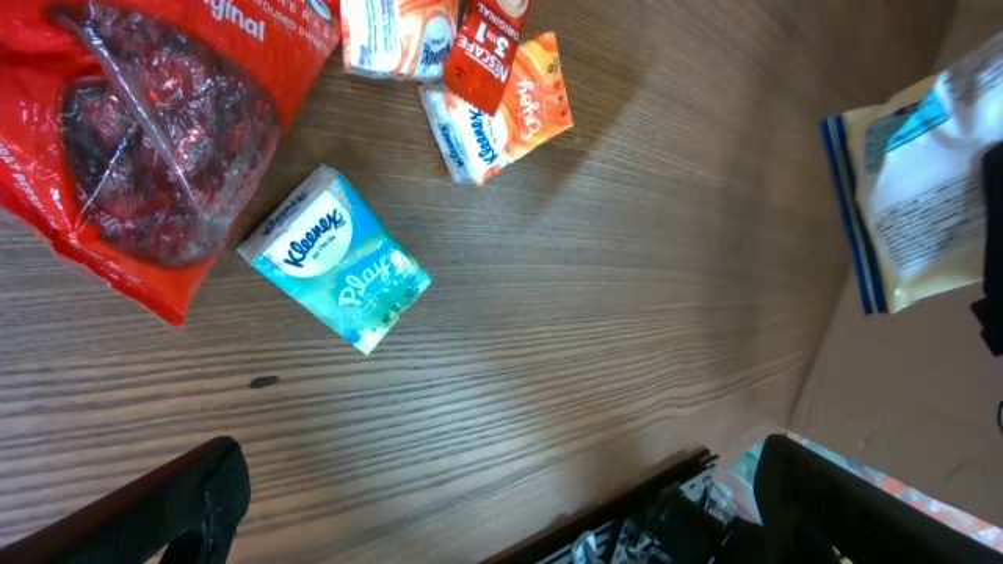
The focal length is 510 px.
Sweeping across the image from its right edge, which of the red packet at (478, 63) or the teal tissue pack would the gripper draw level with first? the red packet
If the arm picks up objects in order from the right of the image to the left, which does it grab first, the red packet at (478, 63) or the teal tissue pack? the red packet
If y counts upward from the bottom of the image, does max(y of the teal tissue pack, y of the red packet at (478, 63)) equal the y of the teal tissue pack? no
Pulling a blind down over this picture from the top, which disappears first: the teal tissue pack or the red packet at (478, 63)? the red packet
